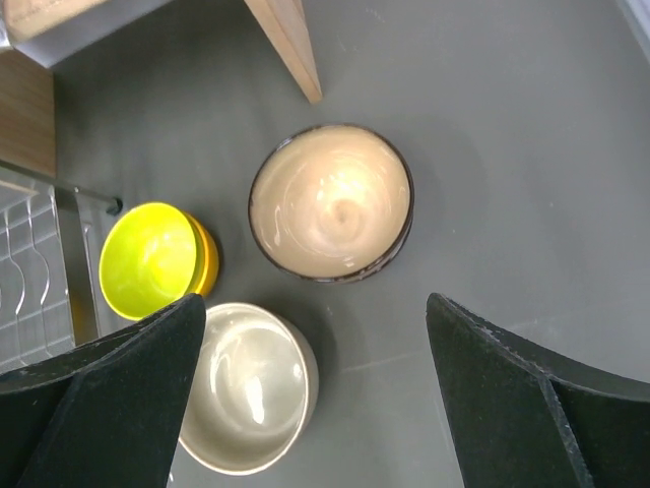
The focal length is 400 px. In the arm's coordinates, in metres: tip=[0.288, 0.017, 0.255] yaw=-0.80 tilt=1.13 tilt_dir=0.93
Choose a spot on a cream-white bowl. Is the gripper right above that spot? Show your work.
Cream-white bowl: at (254, 393)
Going straight down, the gripper lands at: (398, 327)
Offset right in the image ~ -0.145 m
Offset up in the image ~ -0.065 m
Image right, in the arm's axes = (cos(yaw), sin(yaw)) = (cos(-0.80), sin(-0.80)) = (0.697, -0.717)
Image up, in the arm's axes = (-sin(yaw), cos(yaw)) = (0.717, 0.697)
Move = offset right * image right + offset up * image up = -0.145 * (0.697, -0.717) + (-0.065) * (0.717, 0.697) = (-0.148, 0.059) m
Goal = tip + move = (0.288, 0.017) + (-0.148, 0.059) = (0.140, 0.076) m
Distance to move = sqrt((-0.148)**2 + 0.059**2) = 0.159 m
Lined up (within 0.02 m)? 0.159 >= 0.02, so no
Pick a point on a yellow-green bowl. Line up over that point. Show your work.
Yellow-green bowl: at (147, 261)
Going straight down, the gripper lands at: (398, 327)
Offset right in the image ~ -0.253 m
Offset up in the image ~ 0.068 m
Image right, in the arm's axes = (cos(yaw), sin(yaw)) = (cos(-0.80), sin(-0.80)) = (0.697, -0.717)
Image up, in the arm's axes = (-sin(yaw), cos(yaw)) = (0.717, 0.697)
Move = offset right * image right + offset up * image up = -0.253 * (0.697, -0.717) + 0.068 * (0.717, 0.697) = (-0.128, 0.229) m
Goal = tip + move = (0.288, 0.017) + (-0.128, 0.229) = (0.160, 0.246) m
Distance to move = sqrt((-0.128)**2 + 0.229**2) = 0.262 m
Lined up before the move (within 0.02 m)? 0.262 >= 0.02, so no
